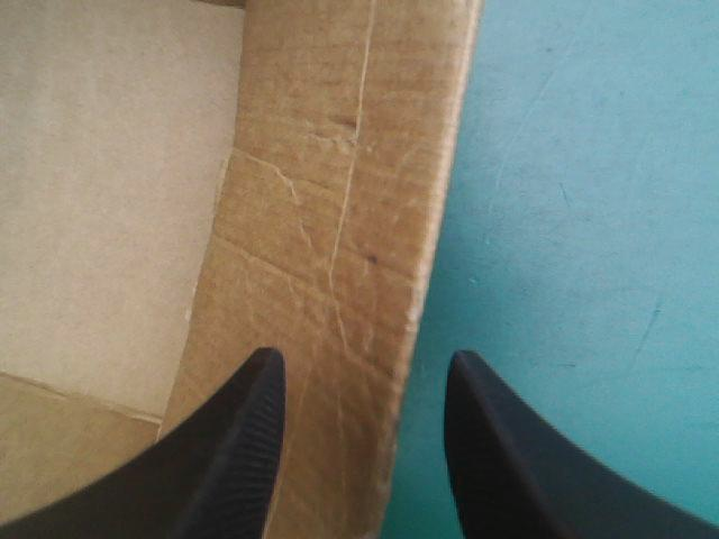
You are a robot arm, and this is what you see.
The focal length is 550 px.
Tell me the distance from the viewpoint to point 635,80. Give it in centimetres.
20.5
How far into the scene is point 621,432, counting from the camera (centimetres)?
21.4
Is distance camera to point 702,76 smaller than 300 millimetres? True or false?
True.
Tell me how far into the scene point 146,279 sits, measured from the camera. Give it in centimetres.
23.1
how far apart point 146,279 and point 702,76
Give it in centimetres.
22.6
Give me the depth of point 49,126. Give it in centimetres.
23.2
